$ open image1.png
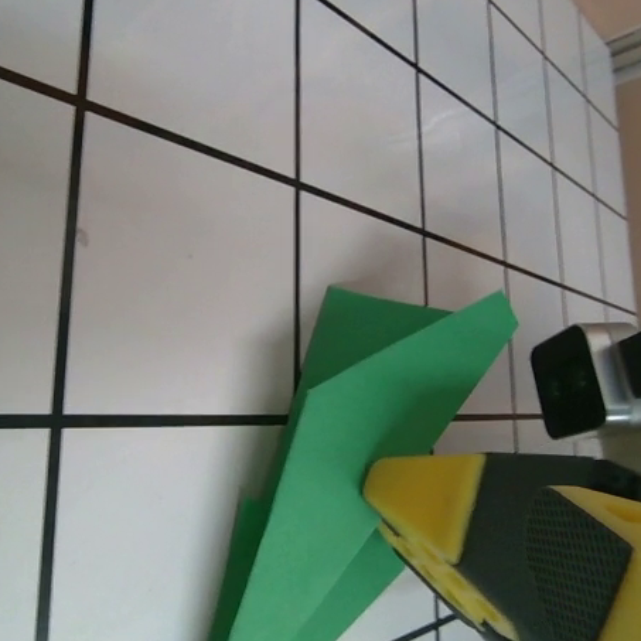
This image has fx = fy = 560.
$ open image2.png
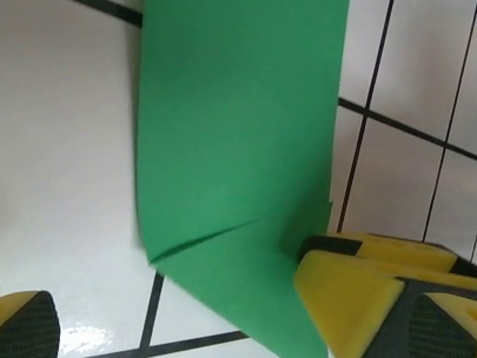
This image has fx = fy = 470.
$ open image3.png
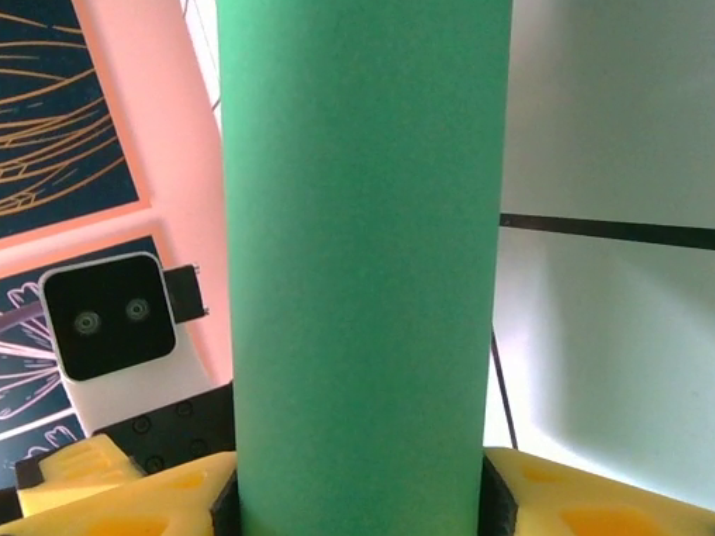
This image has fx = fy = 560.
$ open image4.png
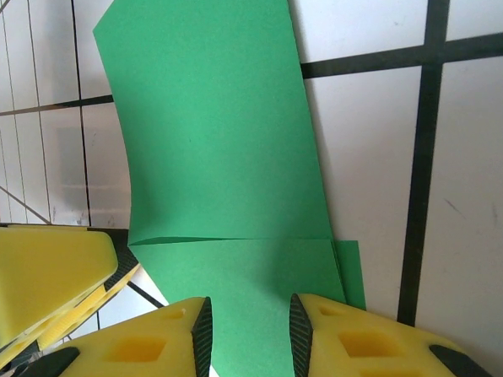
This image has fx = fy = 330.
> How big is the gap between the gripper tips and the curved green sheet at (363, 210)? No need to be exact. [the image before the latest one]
5 centimeters.
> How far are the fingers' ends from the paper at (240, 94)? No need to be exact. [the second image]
8 centimeters.
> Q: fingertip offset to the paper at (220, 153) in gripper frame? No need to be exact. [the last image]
Left by 1 centimeter; up by 3 centimeters; forward by 4 centimeters.
